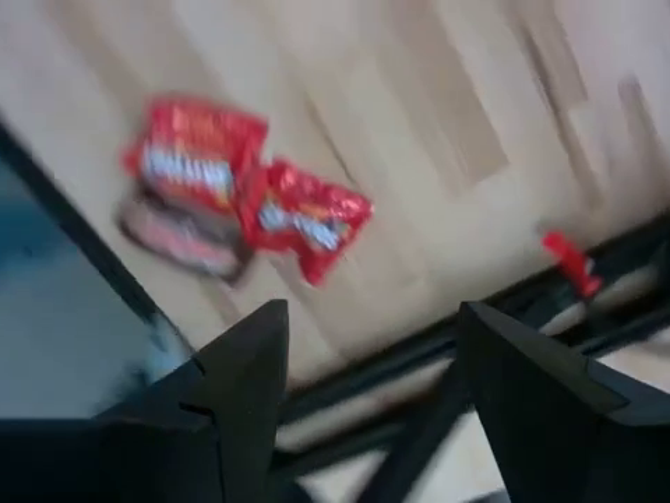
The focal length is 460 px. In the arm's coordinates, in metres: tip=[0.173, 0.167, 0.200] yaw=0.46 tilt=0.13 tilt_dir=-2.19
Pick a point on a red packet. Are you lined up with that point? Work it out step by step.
Red packet: pixel (306, 215)
Spot straight below the gripper: (397, 149)
Error right in the image ~ -0.057 m
Error up in the image ~ -0.043 m
Image right, in the arm's axes = (cos(yaw), sin(yaw)) = (cos(0.46), sin(0.46)) = (0.896, 0.444)
Image up, in the arm's axes = (-sin(yaw), cos(yaw)) = (-0.444, 0.896)
Move = error right * image right + error up * image up = -0.057 * (0.896, 0.444) + (-0.043) * (-0.444, 0.896) = (-0.032, -0.064) m
Target = tip + move = (0.173, 0.167) + (-0.032, -0.064) = (0.141, 0.103) m
Distance to move = sqrt((-0.032)**2 + (-0.064)**2) = 0.072 m
Lined up (within 0.02 m)? 0.072 >= 0.02, so no
